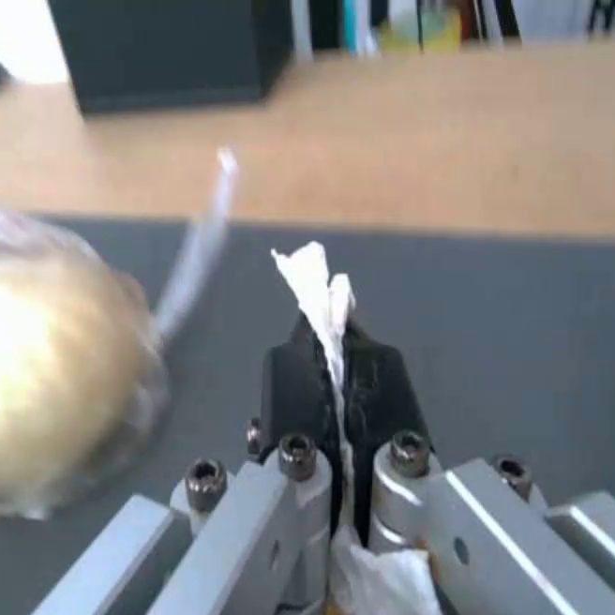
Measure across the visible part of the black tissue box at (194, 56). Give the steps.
Real size ≈ 21.0 cm
Edges: (65, 56), (289, 56)
Size in the image = 289 − 65 = 224 px
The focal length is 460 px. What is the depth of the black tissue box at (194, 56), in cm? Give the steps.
Distance = focal length × real size / size in the image = 460 × 21.0 / 224 = 43.1 cm
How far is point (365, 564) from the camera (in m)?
0.098
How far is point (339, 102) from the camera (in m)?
0.391
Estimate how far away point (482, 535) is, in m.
0.074
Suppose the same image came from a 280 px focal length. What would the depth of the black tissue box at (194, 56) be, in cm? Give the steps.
Distance = focal length × real size / size in the image = 280 × 21.0 / 224 = 26.2 cm
